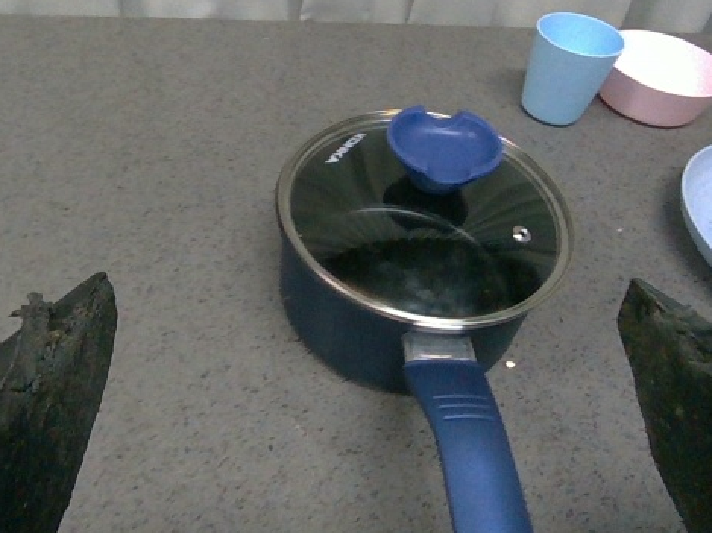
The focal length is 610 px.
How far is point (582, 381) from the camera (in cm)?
37.0
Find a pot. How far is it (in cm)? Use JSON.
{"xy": [366, 307], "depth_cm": 29.6}
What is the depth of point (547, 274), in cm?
32.1
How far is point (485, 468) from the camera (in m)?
0.235
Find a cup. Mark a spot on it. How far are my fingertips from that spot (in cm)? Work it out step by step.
Where the fingertips would meet: at (368, 297), depth ≈ 10.2 cm
Cup: at (570, 85), depth ≈ 53.2 cm
Forward = object depth − fingertip depth = 53.2 − 10.2 = 43.0 cm
Right of the fingertips ≈ 22.1 cm
Down from the fingertips ≈ -10.8 cm
Total distance = √(forward² + right² + down²) = √(43.0² + 22.1² + (-10.8)²) = 49.5 cm
